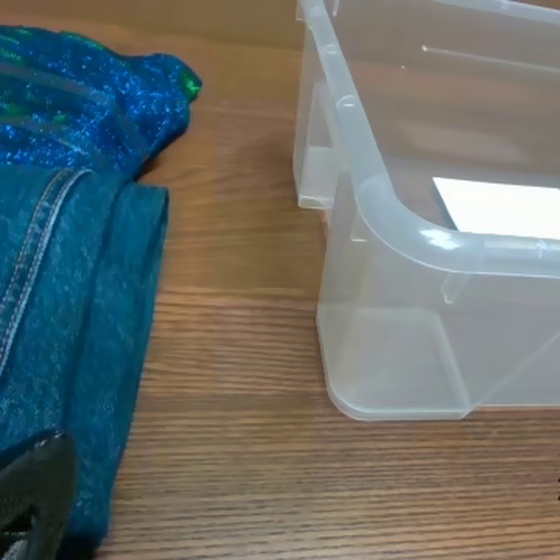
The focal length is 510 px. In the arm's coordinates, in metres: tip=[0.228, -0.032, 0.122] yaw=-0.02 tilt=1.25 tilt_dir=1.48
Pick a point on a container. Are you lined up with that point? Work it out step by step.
Container: pixel (470, 248)
Spot straight below the gripper: below the image
Error right in the image: about 0.048 m
Error up in the image: about 0.073 m
Image right, in the arm's axes = (cos(yaw), sin(yaw)) = (cos(-0.02), sin(-0.02)) = (1.000, -0.020)
Image up, in the arm's axes = (-sin(yaw), cos(yaw)) = (0.020, 1.000)
Move = error right * image right + error up * image up = 0.048 * (1.000, -0.020) + 0.073 * (0.020, 1.000) = (0.049, 0.072) m
Goal = tip + move = (0.228, -0.032) + (0.049, 0.072) = (0.277, 0.040) m
Distance to move = sqrt(0.049^2 + 0.072^2) = 0.087 m
Lined up (within 0.02 m)? 0.087 >= 0.02, so no
